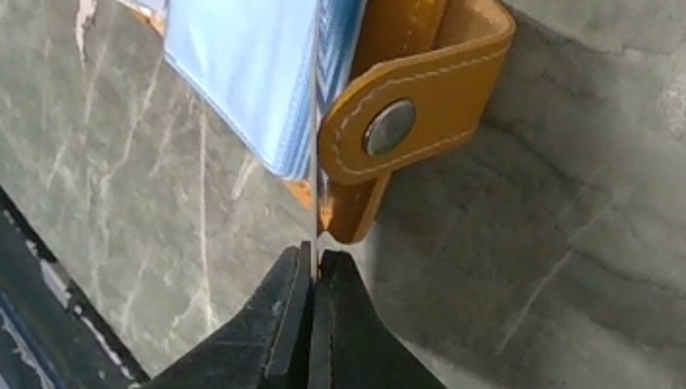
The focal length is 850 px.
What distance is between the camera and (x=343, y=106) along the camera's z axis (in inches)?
4.91

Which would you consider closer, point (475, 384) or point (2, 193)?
point (475, 384)

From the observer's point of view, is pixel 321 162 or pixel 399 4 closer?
pixel 321 162

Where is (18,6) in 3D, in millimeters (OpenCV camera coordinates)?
(-128, -74, 330)

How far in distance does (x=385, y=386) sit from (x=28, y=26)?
286mm

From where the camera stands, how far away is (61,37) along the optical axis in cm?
30.4

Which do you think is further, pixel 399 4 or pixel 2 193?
pixel 2 193

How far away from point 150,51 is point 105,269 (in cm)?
10.7

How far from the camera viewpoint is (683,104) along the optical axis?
0.12 m

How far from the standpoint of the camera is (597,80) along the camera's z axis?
134mm

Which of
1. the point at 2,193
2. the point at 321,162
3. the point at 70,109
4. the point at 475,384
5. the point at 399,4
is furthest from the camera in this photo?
the point at 2,193

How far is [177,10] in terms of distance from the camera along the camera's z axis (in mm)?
203

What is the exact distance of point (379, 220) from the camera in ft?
0.61

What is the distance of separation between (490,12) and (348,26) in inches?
1.07

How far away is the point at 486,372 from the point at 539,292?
0.083 feet

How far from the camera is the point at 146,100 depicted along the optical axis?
0.26 m

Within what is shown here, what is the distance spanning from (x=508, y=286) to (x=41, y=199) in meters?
0.26

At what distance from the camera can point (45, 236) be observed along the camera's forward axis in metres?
0.37

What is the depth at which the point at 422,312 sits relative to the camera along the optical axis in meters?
0.18

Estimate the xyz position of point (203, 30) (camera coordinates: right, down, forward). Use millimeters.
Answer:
(-33, -39, 198)

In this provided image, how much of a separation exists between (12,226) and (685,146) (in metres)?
0.35

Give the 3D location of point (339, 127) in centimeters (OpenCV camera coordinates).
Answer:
(-0.1, -1.0, 12.7)

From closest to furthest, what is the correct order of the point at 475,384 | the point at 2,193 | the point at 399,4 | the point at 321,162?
the point at 321,162 < the point at 399,4 < the point at 475,384 < the point at 2,193
